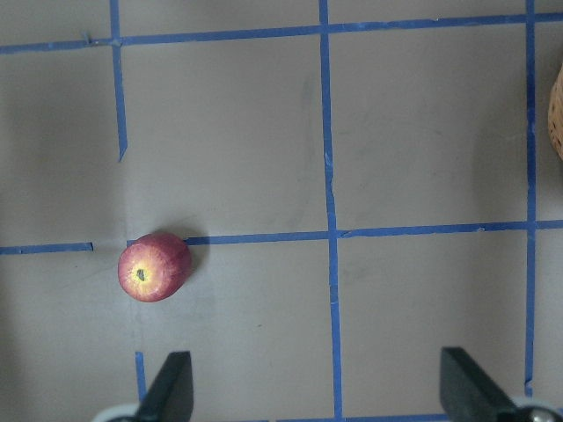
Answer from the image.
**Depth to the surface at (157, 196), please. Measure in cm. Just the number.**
49.1

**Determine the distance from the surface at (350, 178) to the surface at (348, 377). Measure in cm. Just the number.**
24.8

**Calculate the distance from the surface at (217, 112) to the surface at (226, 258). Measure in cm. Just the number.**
17.4

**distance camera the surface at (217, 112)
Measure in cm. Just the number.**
47.9

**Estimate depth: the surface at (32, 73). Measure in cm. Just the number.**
47.8

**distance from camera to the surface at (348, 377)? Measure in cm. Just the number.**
50.9

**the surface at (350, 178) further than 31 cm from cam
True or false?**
True.

